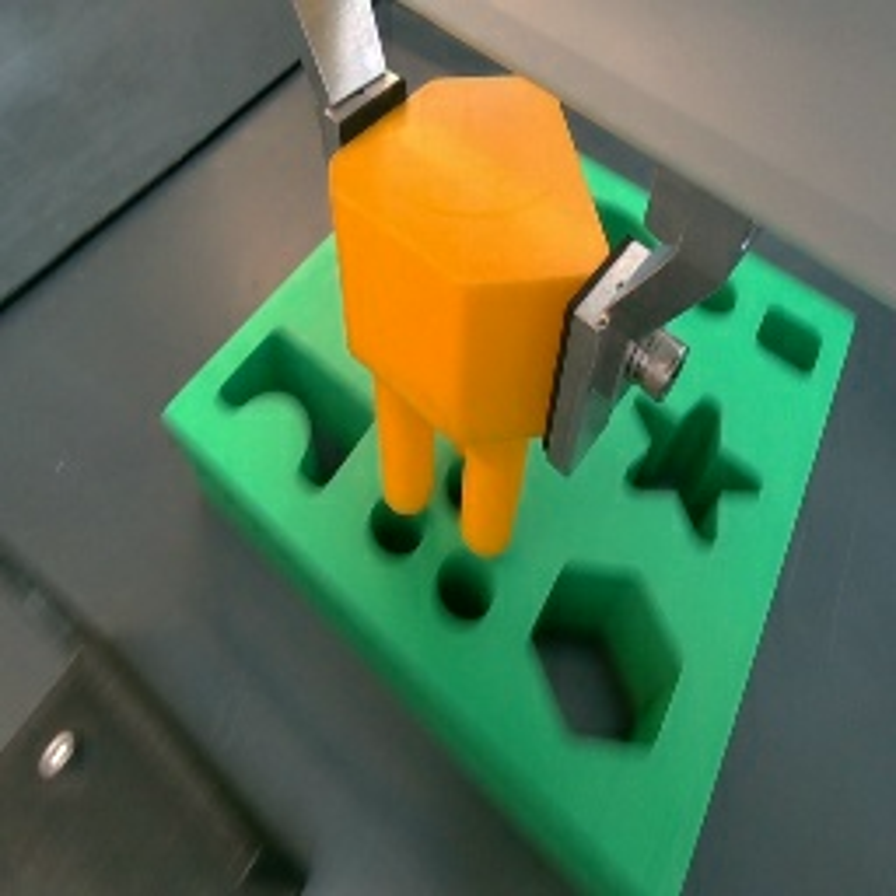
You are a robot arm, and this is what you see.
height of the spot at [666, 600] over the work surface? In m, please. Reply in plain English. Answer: The spot at [666, 600] is 0.050 m above the work surface.
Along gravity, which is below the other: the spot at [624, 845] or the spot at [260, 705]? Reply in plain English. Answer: The one that's lower is the spot at [260, 705].
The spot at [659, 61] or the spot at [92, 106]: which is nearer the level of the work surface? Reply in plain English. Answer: Of the spot at [659, 61] and the spot at [92, 106], the spot at [92, 106] is lower.
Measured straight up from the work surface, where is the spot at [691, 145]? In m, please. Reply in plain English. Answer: The spot at [691, 145] is 0.199 m above the work surface.
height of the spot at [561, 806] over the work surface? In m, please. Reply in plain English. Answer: The spot at [561, 806] is 0.049 m above the work surface.
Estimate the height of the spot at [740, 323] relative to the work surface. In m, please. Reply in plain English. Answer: Relative to the work surface, the height of the spot at [740, 323] is 0.051 m.
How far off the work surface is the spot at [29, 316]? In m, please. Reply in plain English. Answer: Measured up from the work surface, the spot at [29, 316] is at 0.000 m.
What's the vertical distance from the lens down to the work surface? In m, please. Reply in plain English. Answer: The camera is 0.238 m above the work surface.
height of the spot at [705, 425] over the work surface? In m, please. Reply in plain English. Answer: Measured up from the work surface, the spot at [705, 425] is at 0.041 m.
